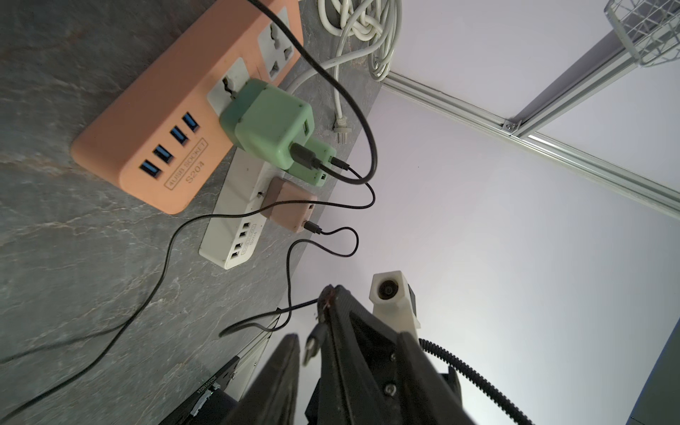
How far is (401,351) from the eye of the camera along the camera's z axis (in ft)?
0.258

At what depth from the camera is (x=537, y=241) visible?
0.662 metres

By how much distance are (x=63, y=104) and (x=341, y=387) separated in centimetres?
16.8

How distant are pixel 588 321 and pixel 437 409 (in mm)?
897

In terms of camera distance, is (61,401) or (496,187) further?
(496,187)

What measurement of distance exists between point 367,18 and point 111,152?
334mm

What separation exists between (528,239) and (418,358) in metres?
0.771

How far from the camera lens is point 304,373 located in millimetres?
725

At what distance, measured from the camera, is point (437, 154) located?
69.9cm

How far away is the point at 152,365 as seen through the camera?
9.80 inches

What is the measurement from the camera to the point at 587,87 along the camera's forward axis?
432 mm

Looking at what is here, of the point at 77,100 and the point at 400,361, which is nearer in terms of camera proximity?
the point at 400,361

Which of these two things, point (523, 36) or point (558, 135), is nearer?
point (523, 36)

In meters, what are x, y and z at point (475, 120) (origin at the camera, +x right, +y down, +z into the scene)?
(0.372, -0.236, 0.672)

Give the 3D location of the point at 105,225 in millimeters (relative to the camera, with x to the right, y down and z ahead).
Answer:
(-145, 9, 145)

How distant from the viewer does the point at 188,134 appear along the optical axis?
135 mm

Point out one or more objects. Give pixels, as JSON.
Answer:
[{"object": "USB plug", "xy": [312, 344]}]

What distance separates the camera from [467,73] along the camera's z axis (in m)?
0.581
